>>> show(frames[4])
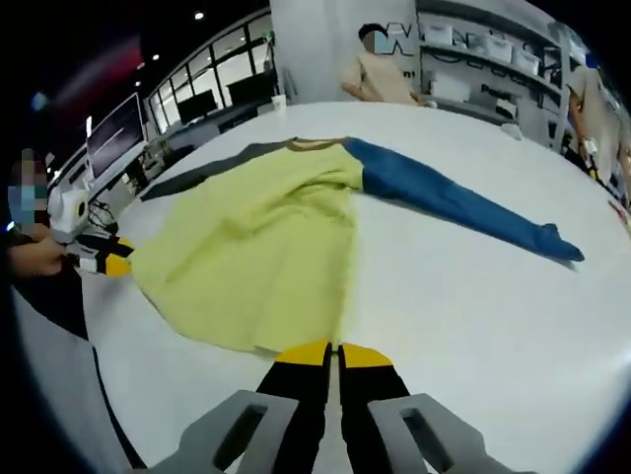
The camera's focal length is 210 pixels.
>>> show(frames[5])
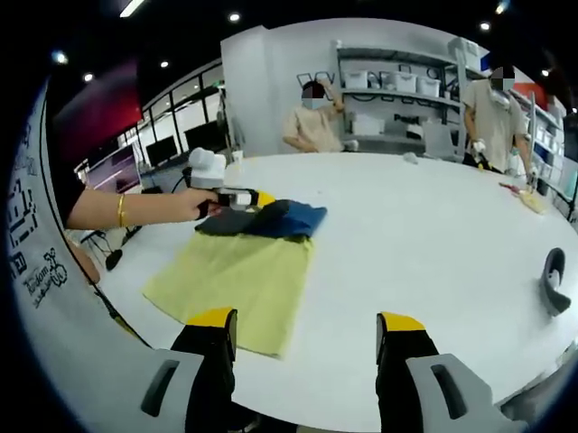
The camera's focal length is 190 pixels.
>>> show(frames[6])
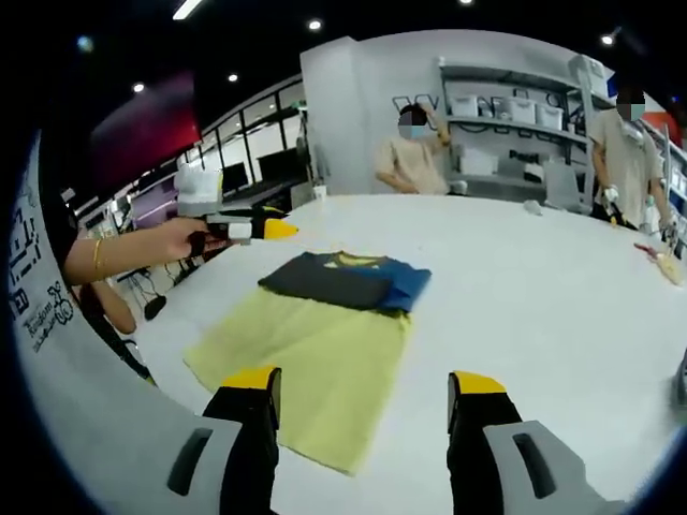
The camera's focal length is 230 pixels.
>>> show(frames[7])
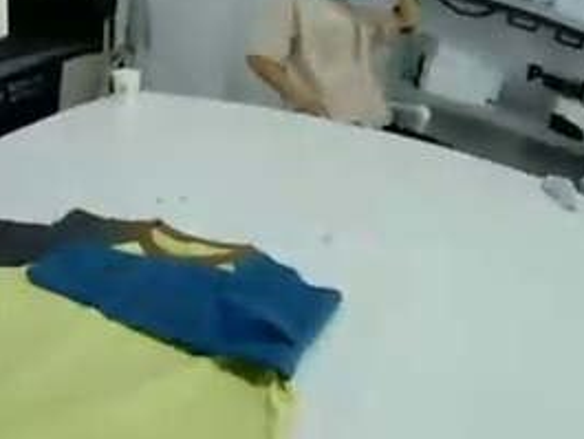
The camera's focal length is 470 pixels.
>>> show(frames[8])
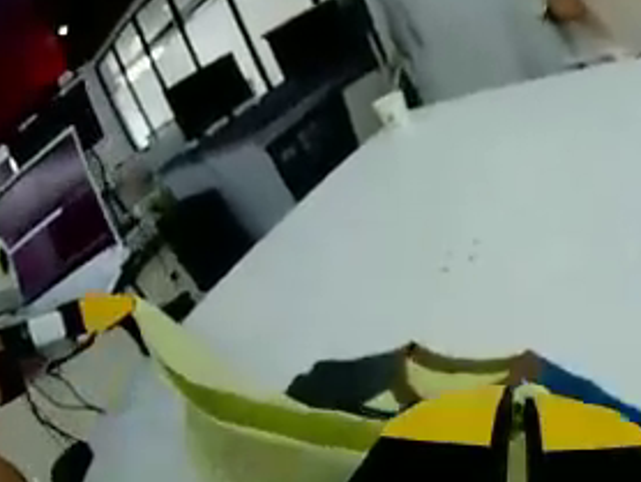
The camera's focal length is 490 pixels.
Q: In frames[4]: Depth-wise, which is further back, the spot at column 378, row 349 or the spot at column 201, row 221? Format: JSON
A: {"result": "spot at column 201, row 221"}
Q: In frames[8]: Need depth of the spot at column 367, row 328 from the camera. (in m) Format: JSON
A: {"result_m": 0.530}
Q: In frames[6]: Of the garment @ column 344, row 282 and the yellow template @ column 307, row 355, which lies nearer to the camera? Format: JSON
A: {"result": "yellow template"}
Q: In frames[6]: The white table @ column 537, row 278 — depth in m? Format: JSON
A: {"result_m": 0.381}
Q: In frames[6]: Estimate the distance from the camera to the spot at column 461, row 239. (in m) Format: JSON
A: {"result_m": 0.583}
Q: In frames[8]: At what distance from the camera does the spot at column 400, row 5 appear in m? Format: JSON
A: {"result_m": 2.499}
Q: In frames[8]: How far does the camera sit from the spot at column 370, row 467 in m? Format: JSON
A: {"result_m": 0.083}
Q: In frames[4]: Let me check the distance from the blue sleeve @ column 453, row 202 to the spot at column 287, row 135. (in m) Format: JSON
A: {"result_m": 0.414}
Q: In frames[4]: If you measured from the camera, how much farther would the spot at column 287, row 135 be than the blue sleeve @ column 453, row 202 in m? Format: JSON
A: {"result_m": 0.253}
